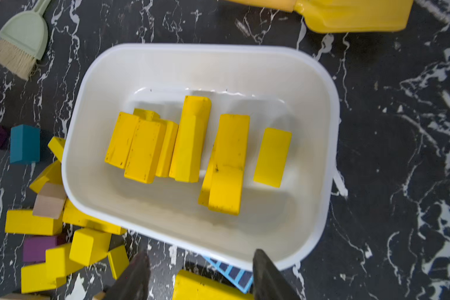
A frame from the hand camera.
- Which object has less sideways clearance from the picture's left border, the yellow cube located at column 126, row 123 or the yellow toy shovel?
- The yellow cube
- Where, right or left, would the yellow toy shovel be in a top-bottom flipped copy of the picture?
- Right
- In the picture, is moving to the yellow cube located at column 126, row 123 from the centre a move away from or towards the left edge?
- Towards
